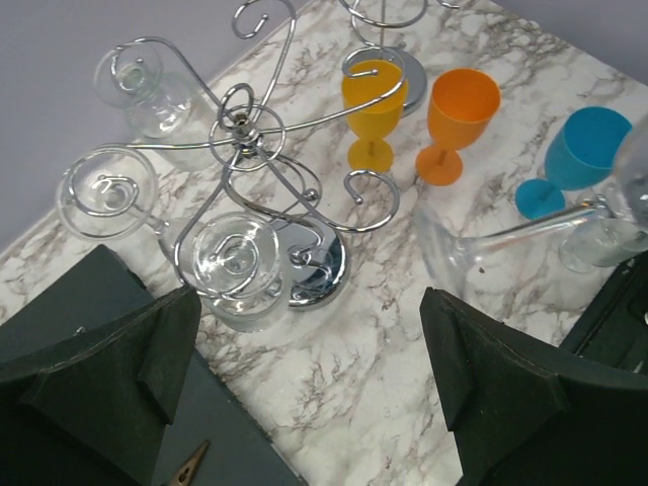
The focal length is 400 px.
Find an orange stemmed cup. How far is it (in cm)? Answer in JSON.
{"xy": [464, 100], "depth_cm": 52.8}
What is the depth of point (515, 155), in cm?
63.7
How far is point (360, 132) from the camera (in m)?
0.531
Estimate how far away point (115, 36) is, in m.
0.561
